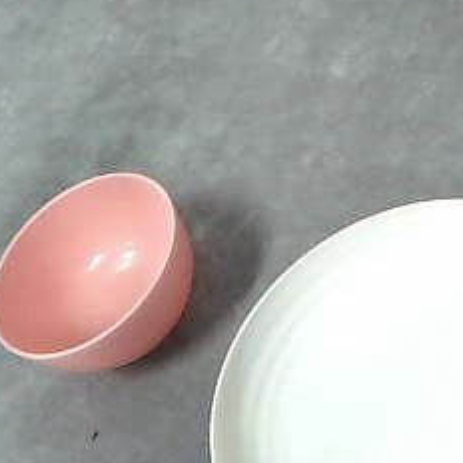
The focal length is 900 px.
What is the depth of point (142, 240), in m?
0.535
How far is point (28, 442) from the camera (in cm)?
51.7
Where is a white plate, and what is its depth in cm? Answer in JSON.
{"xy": [432, 400], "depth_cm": 41.5}
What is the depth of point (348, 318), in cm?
45.6
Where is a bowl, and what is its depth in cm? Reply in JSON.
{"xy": [88, 286], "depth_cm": 54.5}
